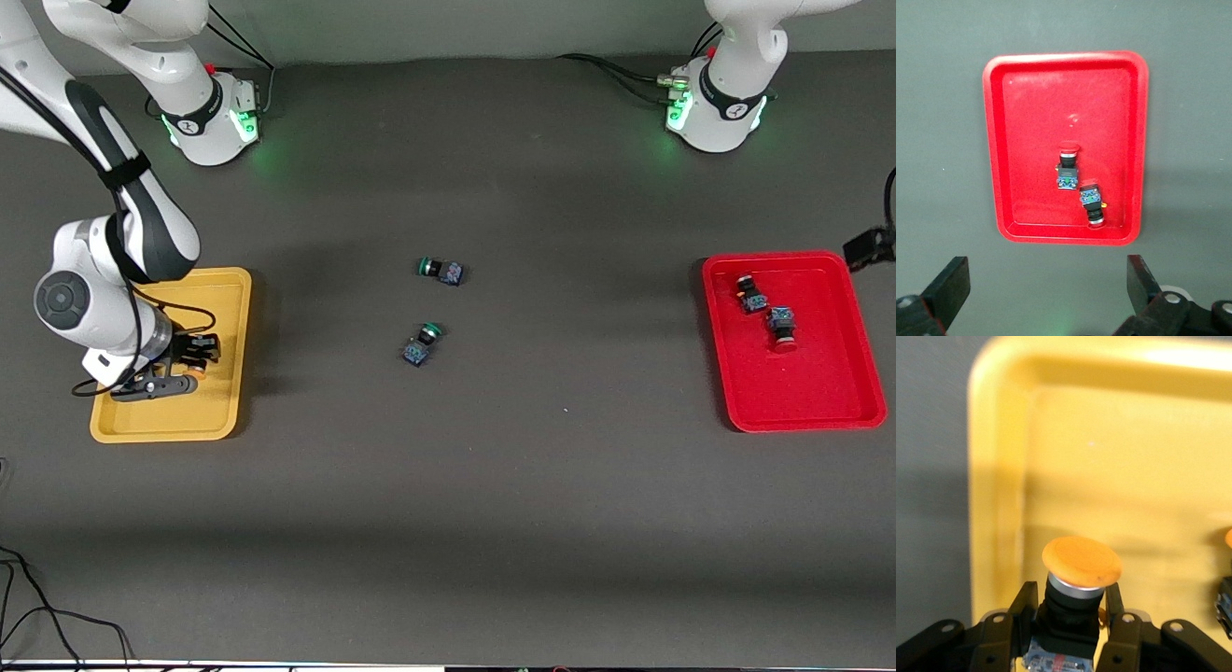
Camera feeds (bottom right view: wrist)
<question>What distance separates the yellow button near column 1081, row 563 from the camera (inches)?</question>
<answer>Approximately 4.8 in.</answer>
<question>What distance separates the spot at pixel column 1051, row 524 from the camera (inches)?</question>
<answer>Approximately 7.5 in.</answer>
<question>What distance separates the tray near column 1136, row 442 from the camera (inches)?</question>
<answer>Approximately 6.7 in.</answer>
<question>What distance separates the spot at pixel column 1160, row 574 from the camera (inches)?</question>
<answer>Approximately 7.6 in.</answer>
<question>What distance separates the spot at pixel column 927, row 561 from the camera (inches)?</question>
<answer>Approximately 8.4 in.</answer>
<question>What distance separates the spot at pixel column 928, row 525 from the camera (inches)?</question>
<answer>Approximately 8.1 in.</answer>
